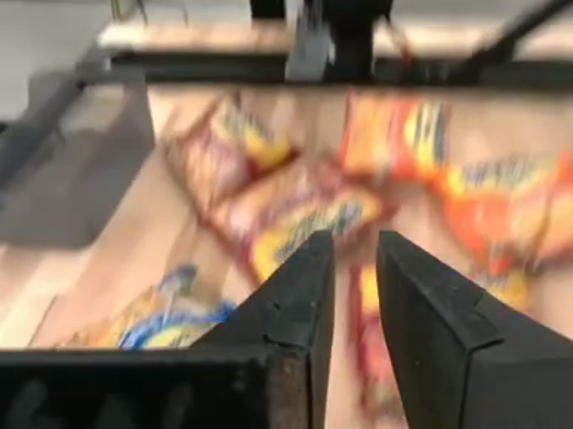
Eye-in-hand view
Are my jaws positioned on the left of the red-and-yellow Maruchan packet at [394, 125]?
Yes.
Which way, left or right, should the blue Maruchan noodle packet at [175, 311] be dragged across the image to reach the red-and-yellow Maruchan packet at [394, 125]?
Right.
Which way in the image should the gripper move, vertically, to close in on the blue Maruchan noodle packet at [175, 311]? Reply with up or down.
Down.
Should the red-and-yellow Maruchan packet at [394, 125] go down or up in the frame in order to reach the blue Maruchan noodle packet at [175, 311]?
Down.
